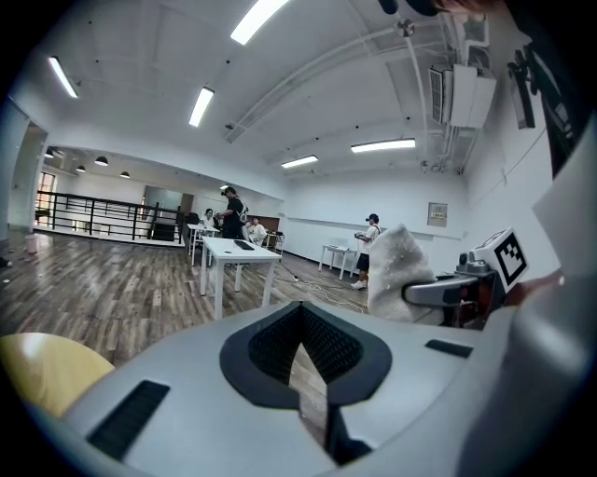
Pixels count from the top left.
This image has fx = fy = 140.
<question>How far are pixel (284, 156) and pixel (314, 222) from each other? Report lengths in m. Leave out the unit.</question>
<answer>2.51</answer>
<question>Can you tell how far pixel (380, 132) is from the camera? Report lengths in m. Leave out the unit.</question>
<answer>2.38</answer>
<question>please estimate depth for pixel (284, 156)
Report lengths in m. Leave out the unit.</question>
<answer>4.35</answer>
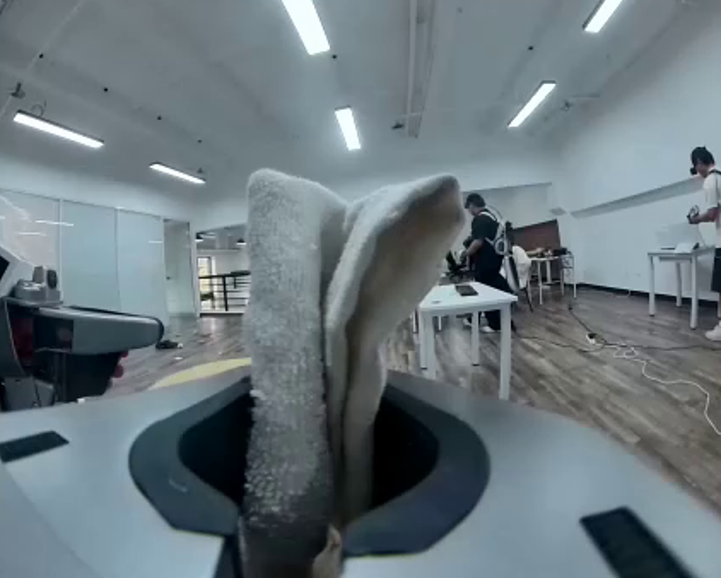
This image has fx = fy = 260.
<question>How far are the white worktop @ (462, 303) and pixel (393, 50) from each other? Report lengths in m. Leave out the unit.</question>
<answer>3.12</answer>
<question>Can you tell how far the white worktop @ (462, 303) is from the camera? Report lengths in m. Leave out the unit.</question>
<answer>1.65</answer>
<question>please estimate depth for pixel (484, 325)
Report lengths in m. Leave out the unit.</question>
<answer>3.61</answer>
